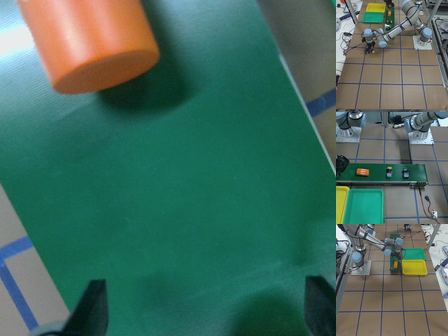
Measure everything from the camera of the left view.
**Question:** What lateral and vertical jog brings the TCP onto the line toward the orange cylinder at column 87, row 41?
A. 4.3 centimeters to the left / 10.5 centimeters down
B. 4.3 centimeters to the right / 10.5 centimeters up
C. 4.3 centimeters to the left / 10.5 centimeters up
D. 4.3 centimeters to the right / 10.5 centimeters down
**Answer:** C.

